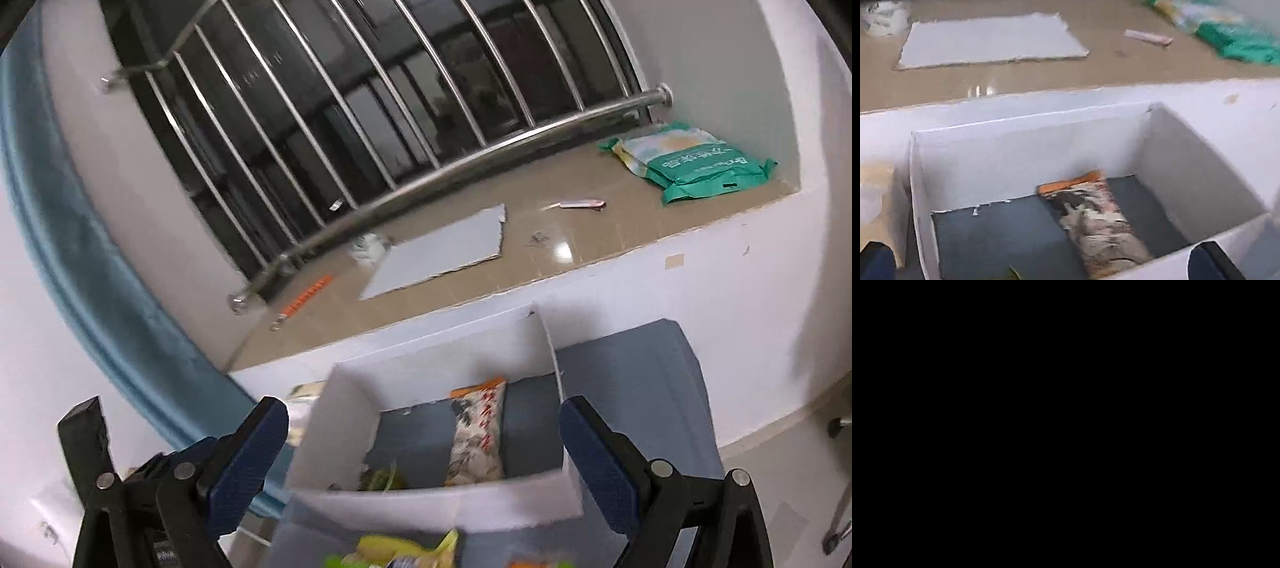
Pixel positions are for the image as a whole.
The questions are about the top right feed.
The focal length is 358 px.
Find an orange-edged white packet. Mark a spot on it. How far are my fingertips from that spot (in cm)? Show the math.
Where the fingertips would meet: pixel (1044, 234), depth ≈ 13.1 cm
Orange-edged white packet: pixel (1098, 225), depth ≈ 35.5 cm
Ahead = object depth - fingertip depth = 35.5 - 13.1 = 22.4 cm
Right of the fingertips ≈ 5.5 cm
Down from the fingertips ≈ 5.1 cm
Total distance = √(ahead² + right² + down²) = √(22.4² + 5.5² + 5.1²) = 23.6 cm
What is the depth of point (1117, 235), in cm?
34.4
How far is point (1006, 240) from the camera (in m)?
0.38
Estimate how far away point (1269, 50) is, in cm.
57.5
